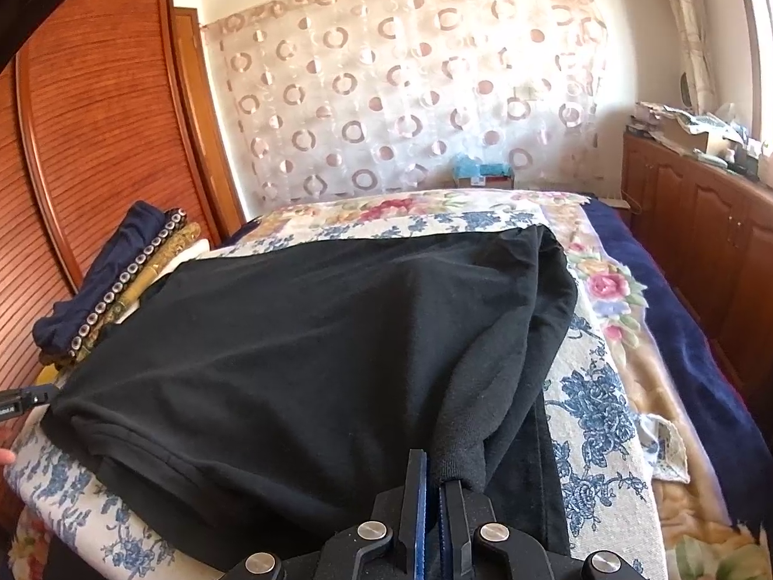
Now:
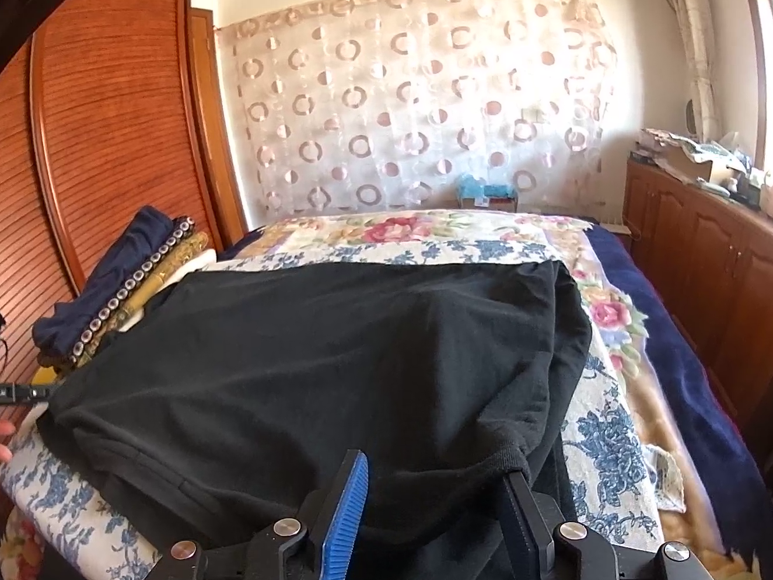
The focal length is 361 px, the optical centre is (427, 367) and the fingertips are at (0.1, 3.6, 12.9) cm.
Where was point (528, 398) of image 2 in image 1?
[504, 354]
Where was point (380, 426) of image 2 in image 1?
[356, 386]
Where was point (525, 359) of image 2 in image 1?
[503, 317]
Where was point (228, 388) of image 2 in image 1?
[215, 366]
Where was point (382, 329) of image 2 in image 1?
[365, 299]
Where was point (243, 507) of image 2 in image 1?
[218, 474]
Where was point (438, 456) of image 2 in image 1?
[411, 409]
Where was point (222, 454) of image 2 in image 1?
[208, 428]
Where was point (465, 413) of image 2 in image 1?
[441, 367]
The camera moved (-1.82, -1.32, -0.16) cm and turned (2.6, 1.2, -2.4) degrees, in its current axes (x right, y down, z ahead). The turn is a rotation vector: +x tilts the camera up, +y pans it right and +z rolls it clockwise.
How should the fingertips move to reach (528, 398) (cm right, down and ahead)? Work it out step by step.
Same point in image 1: (504, 354)
Lens distortion: small
With the camera's turn undone = (504, 354) rotated by (-2.6, -1.2, 2.4) degrees = (496, 373)
Shift in x = 496 - 528 = -32 px
Pixels from centre = 496 - 427 = 69 px
Depth = (focal length · move right - pixels from centre · move ahead) / shift = (361 · (-1.82) - 69 · (-0.16)) / (-32) = (-657.02 - (-11.04)) / (-32) = -645.98 / (-32) = 20.2 cm
Right of the camera ≈ 5.8 cm
Down from the camera ≈ 1.8 cm
From the fingertips = (right, down, depth) - fingertips = (5.8, 1.8, 20.2) - (0.1, 3.6, 12.9) = (5.7, -1.8, 7.3) cm
Between the fingers? no
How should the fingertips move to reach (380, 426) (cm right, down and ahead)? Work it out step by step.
Same point in image 1: (356, 386)
Lens distortion: small
With the camera's turn undone = (356, 386) rotated by (-2.6, -1.2, 2.4) degrees = (347, 399)
Shift in x = 347 - 380 = -33 px
Pixels from centre = 347 - 427 = -80 px
Depth = (focal length · move right - pixels from centre · move ahead) / shift = (361 · (-1.82) - (-80) · (-0.16)) / (-33) = (-657.02 - 12.8) / (-33) = -669.82 / (-33) = 20.3 cm
Right of the camera = (x - centre x) · depth / focal length = (380 - 427) · 20.3 / 361 = -2.6 cm
Down from the camera = (y - centre y) · depth / focal length = (426 - 367) · 20.3 / 361 = 3.3 cm
From the fingertips = (right, down, depth) - fingertips = (-2.6, 3.3, 20.3) - (0.1, 3.6, 12.9) = (-2.7, -0.3, 7.4) cm
Between the fingers? no
